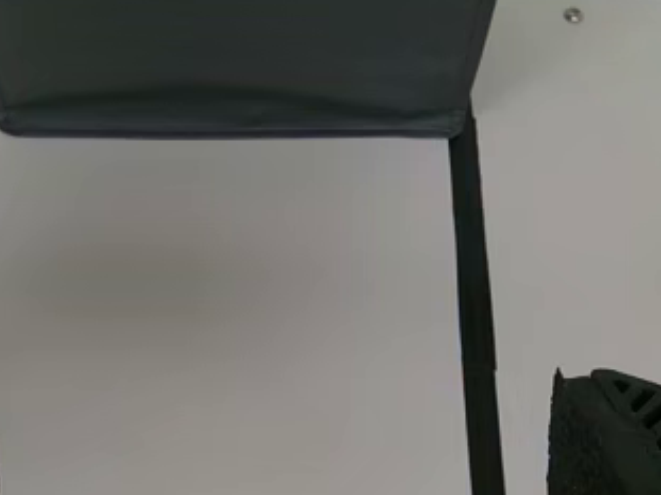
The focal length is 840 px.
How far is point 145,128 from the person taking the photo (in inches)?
20.90

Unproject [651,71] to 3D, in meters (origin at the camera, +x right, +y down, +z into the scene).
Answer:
(0.220, -0.120, 0.588)

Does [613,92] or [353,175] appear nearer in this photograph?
[353,175]

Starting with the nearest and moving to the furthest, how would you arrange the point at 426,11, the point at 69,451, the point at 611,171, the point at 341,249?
the point at 69,451 → the point at 426,11 → the point at 341,249 → the point at 611,171

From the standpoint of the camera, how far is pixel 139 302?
0.478 metres

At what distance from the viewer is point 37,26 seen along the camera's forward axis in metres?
0.465

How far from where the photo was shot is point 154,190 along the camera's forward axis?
1.704 feet

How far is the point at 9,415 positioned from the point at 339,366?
180 mm

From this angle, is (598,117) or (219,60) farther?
(598,117)

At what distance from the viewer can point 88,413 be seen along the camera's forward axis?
1.451 feet

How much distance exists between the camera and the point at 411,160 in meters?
0.539

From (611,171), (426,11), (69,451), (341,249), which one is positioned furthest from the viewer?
(611,171)

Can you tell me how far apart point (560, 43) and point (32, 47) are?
0.347 metres

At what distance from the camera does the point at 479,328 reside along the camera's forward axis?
0.479 metres

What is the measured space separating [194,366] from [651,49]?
38.8 centimetres

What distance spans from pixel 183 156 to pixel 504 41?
0.237 meters

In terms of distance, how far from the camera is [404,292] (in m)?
0.489

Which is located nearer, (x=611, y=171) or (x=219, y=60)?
(x=219, y=60)

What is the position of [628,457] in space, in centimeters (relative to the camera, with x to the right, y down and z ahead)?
(3.3, 2.4, 9.2)

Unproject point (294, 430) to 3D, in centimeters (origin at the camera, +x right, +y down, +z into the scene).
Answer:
(-2.0, 9.8, 44.2)

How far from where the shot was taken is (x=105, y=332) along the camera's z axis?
46.8cm

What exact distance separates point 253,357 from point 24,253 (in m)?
0.151

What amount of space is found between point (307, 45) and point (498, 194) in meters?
0.150
